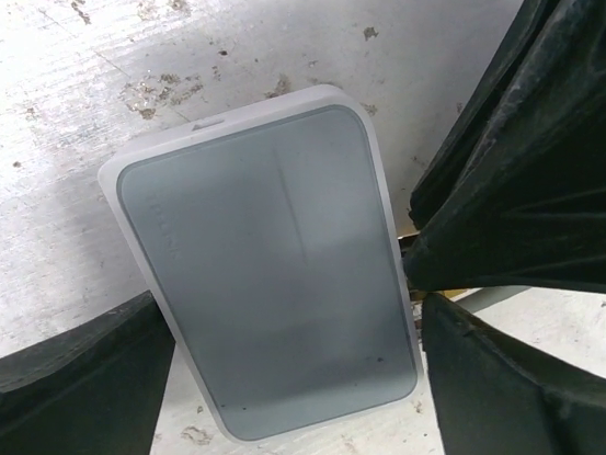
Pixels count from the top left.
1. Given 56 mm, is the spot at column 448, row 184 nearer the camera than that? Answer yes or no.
No.
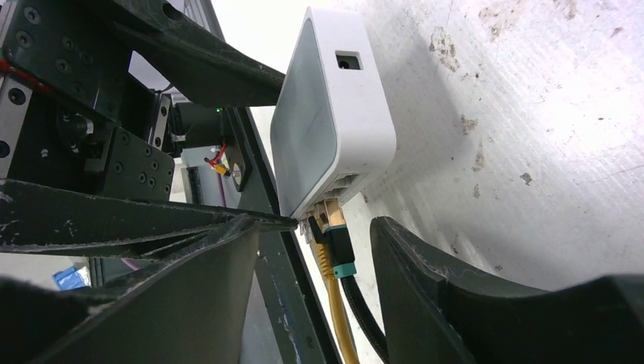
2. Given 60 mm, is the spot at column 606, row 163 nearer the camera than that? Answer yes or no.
No.
